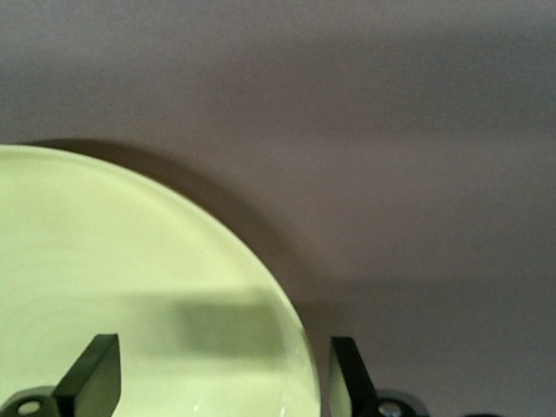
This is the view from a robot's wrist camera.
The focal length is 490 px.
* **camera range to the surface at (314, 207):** 6.3 inches
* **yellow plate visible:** yep
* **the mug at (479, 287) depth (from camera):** no mug visible
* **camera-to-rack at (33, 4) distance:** no rack in view
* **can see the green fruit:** nope
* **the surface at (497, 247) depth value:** 6.4 inches
